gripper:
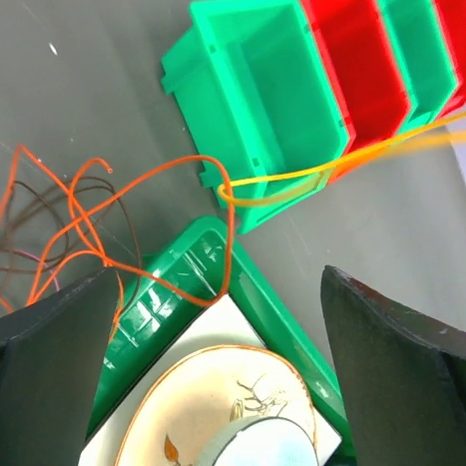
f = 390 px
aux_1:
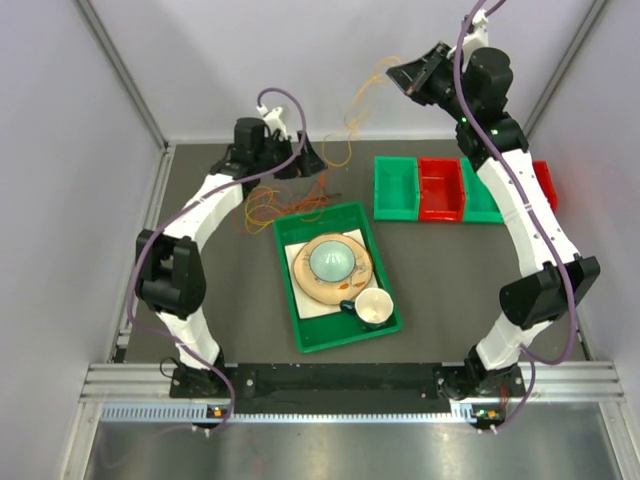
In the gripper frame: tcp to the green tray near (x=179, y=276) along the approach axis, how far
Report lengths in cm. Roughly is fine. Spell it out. Ten centimetres.
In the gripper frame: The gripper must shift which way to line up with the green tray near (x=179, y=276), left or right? Left.
